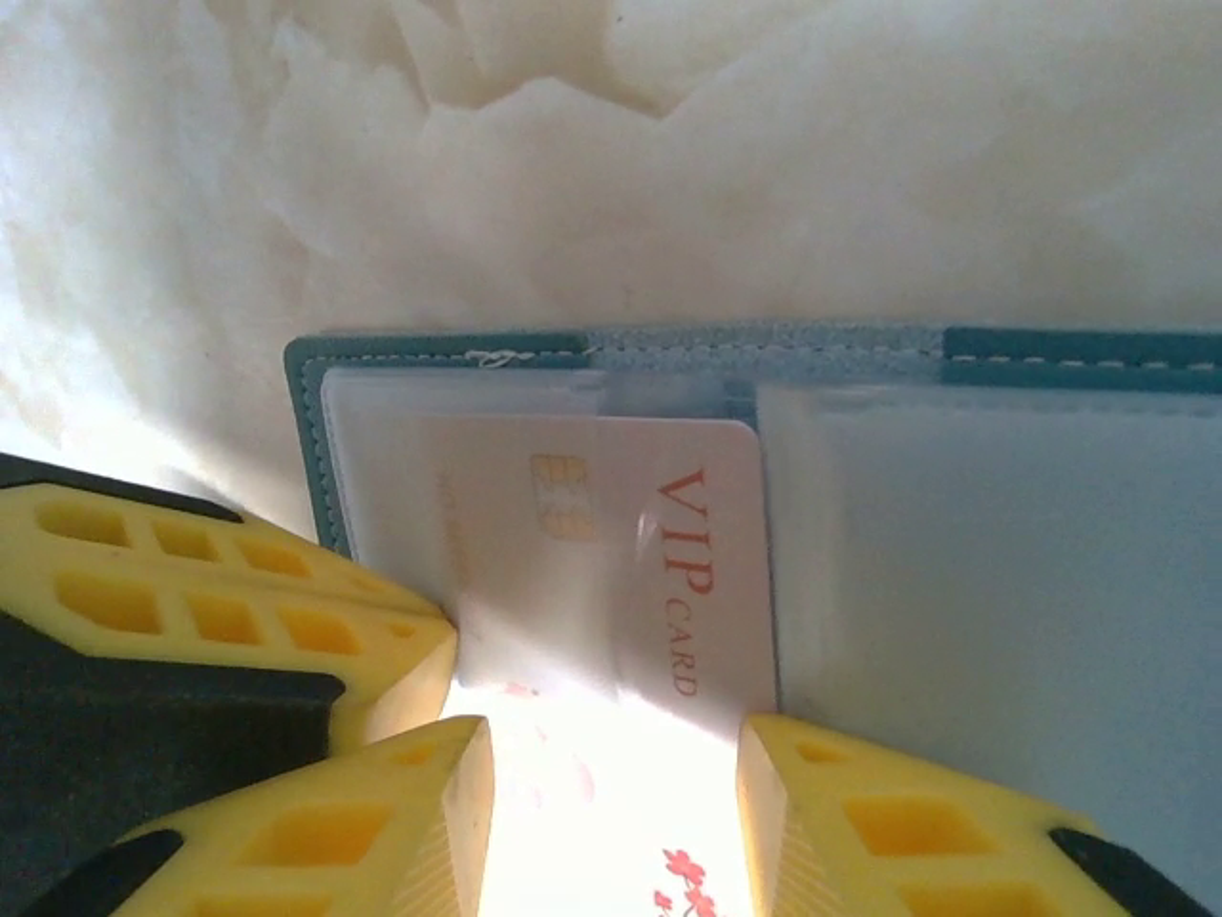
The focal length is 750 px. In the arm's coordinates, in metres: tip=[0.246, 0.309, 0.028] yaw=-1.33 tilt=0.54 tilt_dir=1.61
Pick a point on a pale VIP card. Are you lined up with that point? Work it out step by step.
Pale VIP card: at (608, 535)
Going straight down, the gripper lands at: (660, 698)
Gap right in the picture ~ -0.009 m
Gap up in the picture ~ 0.023 m
Picture right, in the arm's axes = (cos(yaw), sin(yaw)) = (cos(-1.33), sin(-1.33)) = (0.238, -0.971)
Picture up, in the arm's axes = (-sin(yaw), cos(yaw)) = (0.971, 0.238)
Move = gap right * picture right + gap up * picture up = -0.009 * (0.238, -0.971) + 0.023 * (0.971, 0.238) = (0.020, 0.014) m
Target = tip + move = (0.246, 0.309) + (0.020, 0.014) = (0.266, 0.323) m
Length of the move = sqrt(0.020**2 + 0.014**2) = 0.024 m
Lined up (within 0.02 m)? 0.024 >= 0.02, so no
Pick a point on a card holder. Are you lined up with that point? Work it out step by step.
Card holder: at (995, 497)
Going straight down, the gripper lands at: (660, 698)
Gap right in the picture ~ 0.036 m
Gap up in the picture ~ 0.036 m
Picture right, in the arm's axes = (cos(yaw), sin(yaw)) = (cos(-1.33), sin(-1.33)) = (0.238, -0.971)
Picture up, in the arm's axes = (-sin(yaw), cos(yaw)) = (0.971, 0.238)
Move = gap right * picture right + gap up * picture up = 0.036 * (0.238, -0.971) + 0.036 * (0.971, 0.238) = (0.044, -0.026) m
Target = tip + move = (0.246, 0.309) + (0.044, -0.026) = (0.290, 0.283) m
Length of the move = sqrt(0.044**2 + (-0.026)**2) = 0.051 m
Lined up (within 0.02 m)? 0.051 >= 0.02, so no
